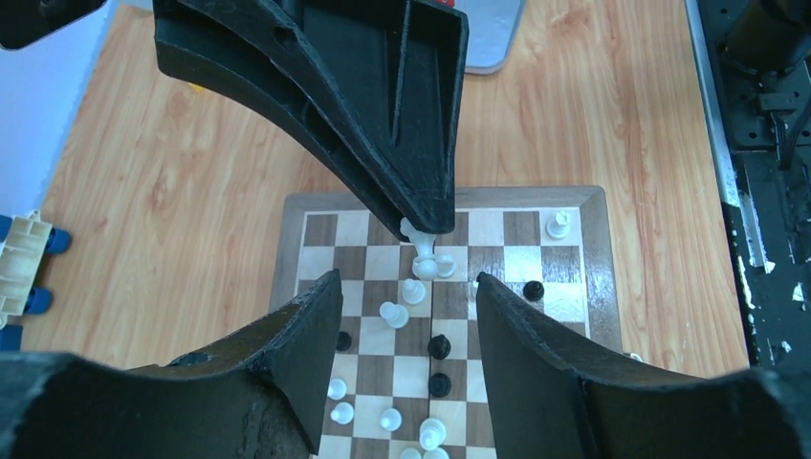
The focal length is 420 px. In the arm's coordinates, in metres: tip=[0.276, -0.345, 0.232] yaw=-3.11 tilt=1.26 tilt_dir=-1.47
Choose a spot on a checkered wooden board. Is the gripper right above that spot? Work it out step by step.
Checkered wooden board: pixel (499, 244)
Spot straight below the gripper: (461, 341)
Gap right in the image ≈ 0.034 m
Gap up in the image ≈ 0.078 m
Image right, in the arm's axes = (cos(yaw), sin(yaw)) = (cos(-3.11), sin(-3.11)) = (-1.000, -0.032)
Image up, in the arm's axes = (-sin(yaw), cos(yaw)) = (0.032, -1.000)
Move = gap right · image right + gap up · image up = 0.034 · (-1.000, -0.032) + 0.078 · (0.032, -1.000) = (-0.032, -0.079) m
Goal = tip + move = (0.276, -0.345) + (-0.032, -0.079) = (0.244, -0.424) m
Distance to move = √((-0.032)² + (-0.079)²) = 0.085 m
Lined up (within 0.02 m)? 0.085 ≥ 0.02, so no
